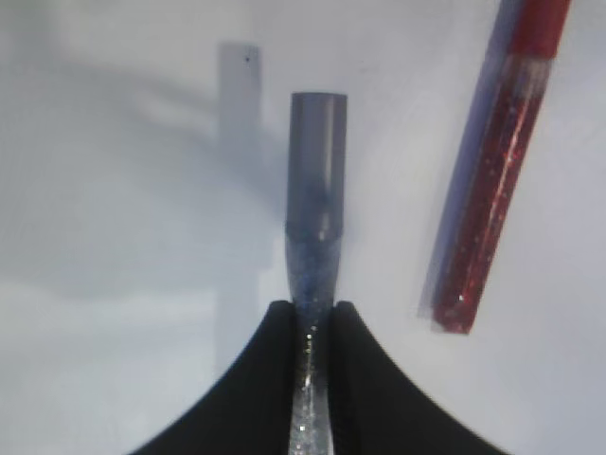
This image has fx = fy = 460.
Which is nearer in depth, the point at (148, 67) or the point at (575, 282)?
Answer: the point at (148, 67)
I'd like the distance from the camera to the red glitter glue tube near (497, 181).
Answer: 14.6 cm
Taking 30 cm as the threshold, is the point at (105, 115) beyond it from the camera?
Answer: no
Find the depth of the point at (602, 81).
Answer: 15.0 cm
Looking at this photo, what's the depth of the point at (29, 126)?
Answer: 13.7 cm
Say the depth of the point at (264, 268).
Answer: 16.0 cm
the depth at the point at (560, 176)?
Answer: 16.0 cm
